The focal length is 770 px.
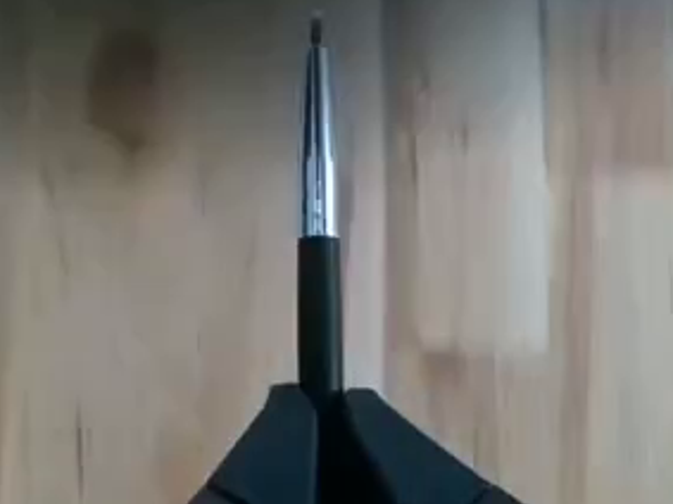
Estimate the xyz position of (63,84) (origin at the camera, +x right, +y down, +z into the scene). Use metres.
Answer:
(-0.065, -0.040, 0.180)

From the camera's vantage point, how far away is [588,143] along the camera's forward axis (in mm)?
217

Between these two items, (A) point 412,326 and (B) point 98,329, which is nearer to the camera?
(B) point 98,329

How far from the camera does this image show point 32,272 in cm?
17.0

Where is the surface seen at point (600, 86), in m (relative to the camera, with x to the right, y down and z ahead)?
(0.071, -0.045, 0.221)

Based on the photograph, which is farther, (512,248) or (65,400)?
(512,248)

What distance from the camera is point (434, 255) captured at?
7.80 inches

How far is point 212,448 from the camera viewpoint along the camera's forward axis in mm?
174

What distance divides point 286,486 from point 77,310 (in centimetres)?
11.2

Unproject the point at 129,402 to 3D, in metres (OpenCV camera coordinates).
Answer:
(-0.047, 0.034, 0.170)

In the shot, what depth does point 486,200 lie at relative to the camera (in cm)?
20.5

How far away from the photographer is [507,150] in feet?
0.688

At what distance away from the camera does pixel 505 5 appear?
218 millimetres

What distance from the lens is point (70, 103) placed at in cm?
17.9

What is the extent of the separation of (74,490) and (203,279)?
0.056m

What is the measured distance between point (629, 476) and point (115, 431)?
0.130m

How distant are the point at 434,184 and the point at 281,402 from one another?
11.4 centimetres

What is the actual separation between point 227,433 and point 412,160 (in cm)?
8.3

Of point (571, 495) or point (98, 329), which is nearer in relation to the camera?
point (98, 329)

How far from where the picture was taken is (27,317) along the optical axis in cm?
16.8
